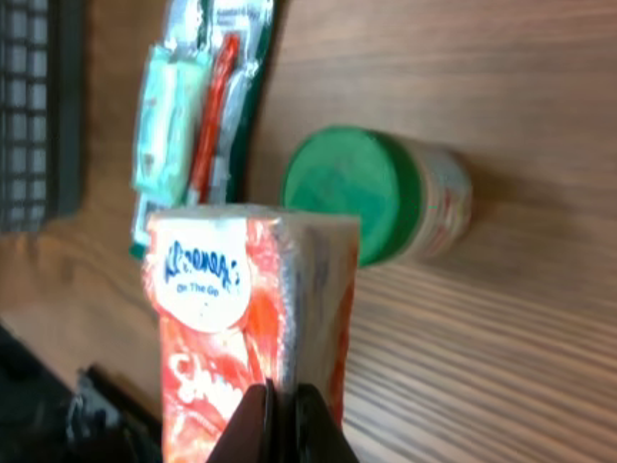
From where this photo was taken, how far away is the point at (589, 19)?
8.6in

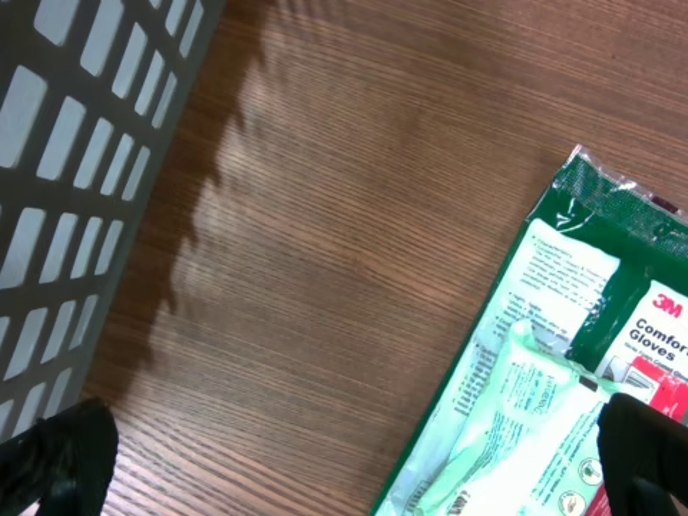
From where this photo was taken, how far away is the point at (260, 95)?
10.7in

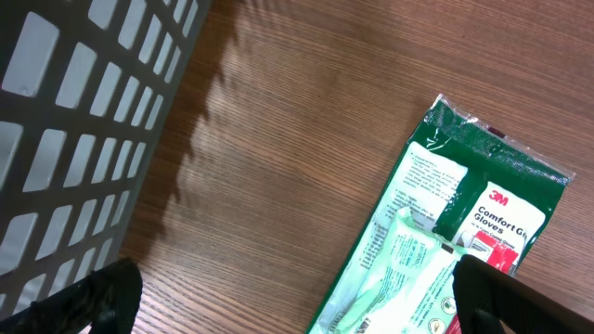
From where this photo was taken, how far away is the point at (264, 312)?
10.4in

